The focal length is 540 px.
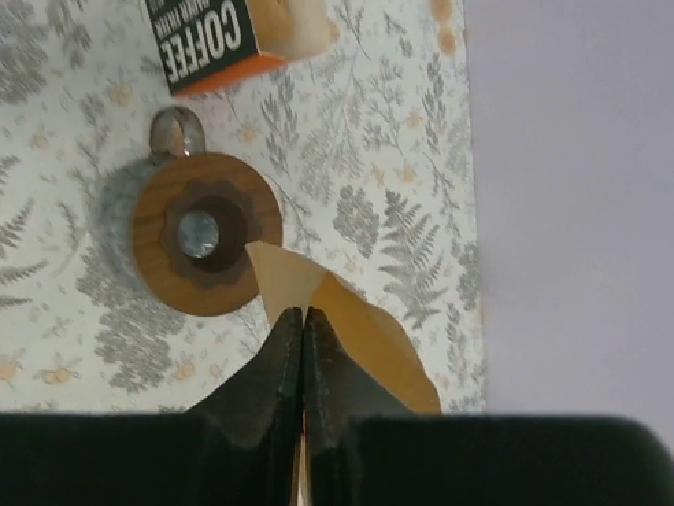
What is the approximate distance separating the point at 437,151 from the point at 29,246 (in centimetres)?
41.9

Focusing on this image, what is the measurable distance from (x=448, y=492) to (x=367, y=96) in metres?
0.53

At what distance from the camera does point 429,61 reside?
58.5 centimetres

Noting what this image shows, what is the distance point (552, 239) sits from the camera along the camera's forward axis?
0.58m

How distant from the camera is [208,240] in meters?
0.35

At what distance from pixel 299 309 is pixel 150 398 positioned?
1.044 ft

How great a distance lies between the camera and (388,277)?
0.56 meters

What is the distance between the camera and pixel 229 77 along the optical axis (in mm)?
357

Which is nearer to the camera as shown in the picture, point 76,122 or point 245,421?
point 245,421

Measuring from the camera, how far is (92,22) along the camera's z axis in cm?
37.0

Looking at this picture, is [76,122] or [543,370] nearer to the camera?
[76,122]

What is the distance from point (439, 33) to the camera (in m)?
0.59

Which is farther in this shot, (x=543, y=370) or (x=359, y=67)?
(x=543, y=370)

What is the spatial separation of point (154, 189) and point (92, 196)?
108 mm

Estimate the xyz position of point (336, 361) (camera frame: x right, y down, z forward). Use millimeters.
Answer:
(0, 20, 102)

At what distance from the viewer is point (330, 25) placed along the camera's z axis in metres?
0.50

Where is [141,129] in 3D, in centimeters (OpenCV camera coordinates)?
(-14.7, -9.3, 39.6)
